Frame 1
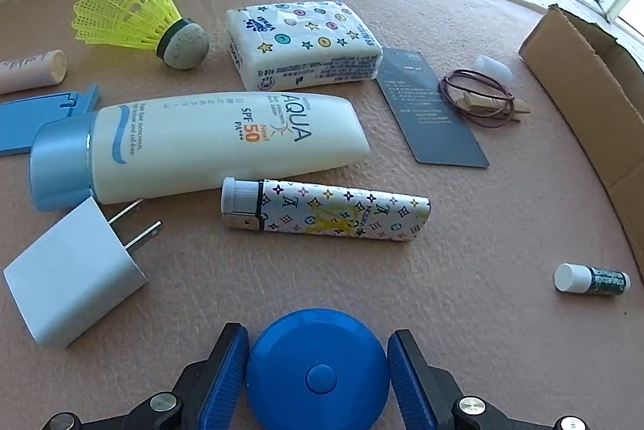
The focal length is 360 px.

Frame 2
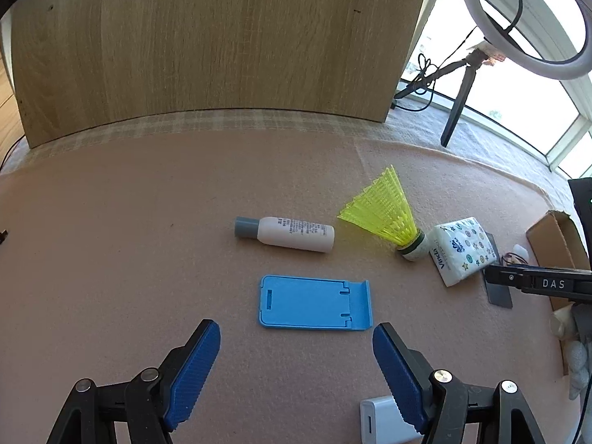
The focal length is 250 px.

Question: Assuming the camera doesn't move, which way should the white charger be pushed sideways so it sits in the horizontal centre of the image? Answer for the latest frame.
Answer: left

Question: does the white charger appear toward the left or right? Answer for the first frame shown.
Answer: left

